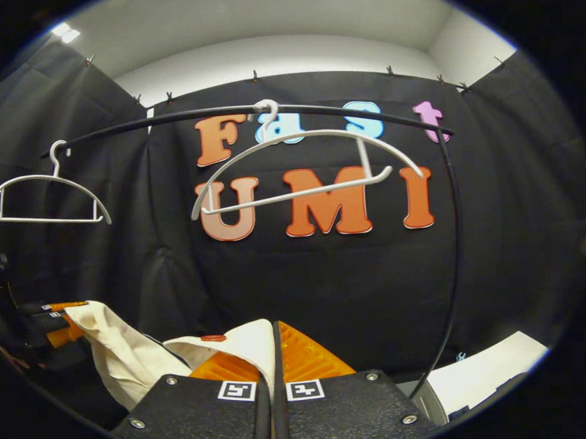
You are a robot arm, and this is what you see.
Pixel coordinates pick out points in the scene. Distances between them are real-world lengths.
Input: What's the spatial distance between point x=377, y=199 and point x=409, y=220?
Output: About 18.7 centimeters.
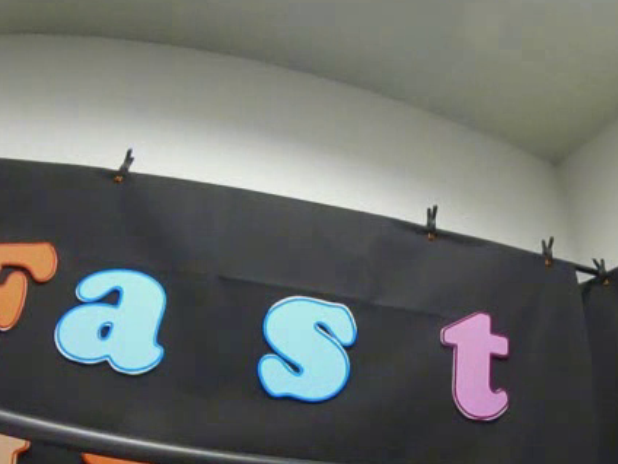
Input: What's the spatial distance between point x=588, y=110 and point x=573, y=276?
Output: About 145.8 centimeters.
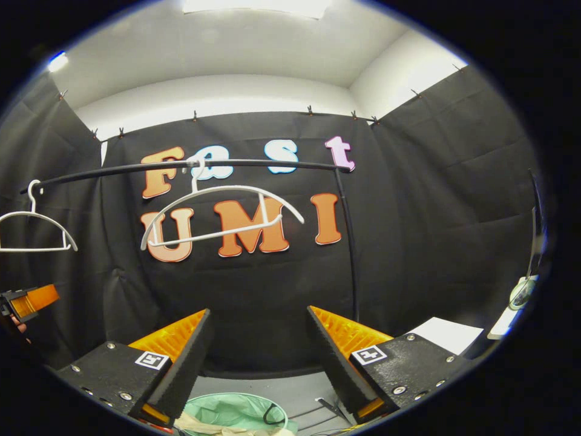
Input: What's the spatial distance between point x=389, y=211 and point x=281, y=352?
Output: About 120.5 centimeters.
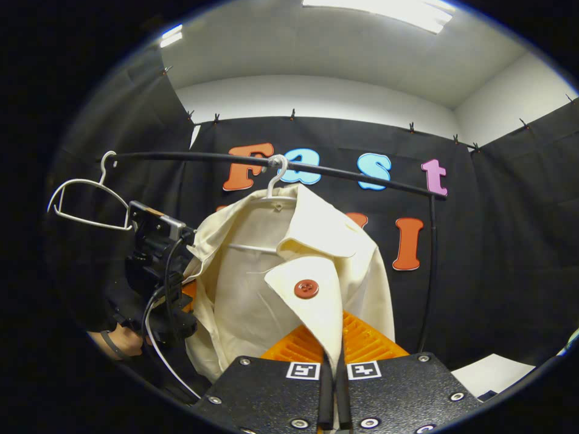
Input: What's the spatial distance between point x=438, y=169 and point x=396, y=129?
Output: About 41.9 centimeters.
